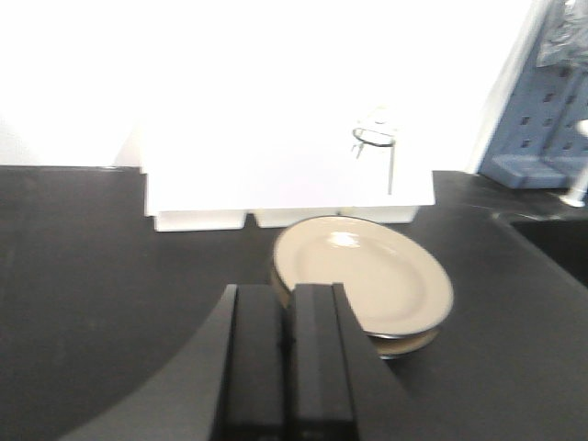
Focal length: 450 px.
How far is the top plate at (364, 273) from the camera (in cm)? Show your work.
Real size ≈ 22.0 cm
Opposite edges: (286, 230), (445, 317)
Size in the image = √((445 − 286)² + (317 − 230)²) = 181 px
Distance = focal length × real size / size in the image = 450 × 22.0 / 181 = 54.7 cm
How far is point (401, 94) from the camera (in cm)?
92.4
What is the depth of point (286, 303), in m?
0.492
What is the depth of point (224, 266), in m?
0.631
